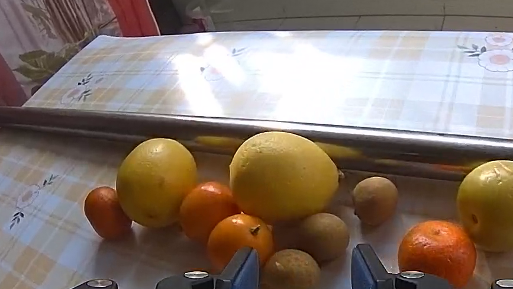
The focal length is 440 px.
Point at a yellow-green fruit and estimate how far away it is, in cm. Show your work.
Pixel: (283, 177)
Edge pixels: (230, 177), (338, 177)
Size in the image = 338 - 230 = 108 px
Real size ≈ 6.1 cm
Distance = focal length · real size / size in the image = 440 · 6.1 / 108 = 24.9 cm
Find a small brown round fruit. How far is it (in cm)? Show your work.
Pixel: (290, 273)
Edge pixels: (268, 261), (316, 285)
Size in the image = √((316 - 268)² + (285 - 261)²) = 54 px
Real size ≈ 2.8 cm
Distance = focal length · real size / size in the image = 440 · 2.8 / 54 = 22.8 cm
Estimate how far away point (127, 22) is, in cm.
99.5
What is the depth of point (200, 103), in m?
0.403
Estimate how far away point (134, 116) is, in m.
0.361
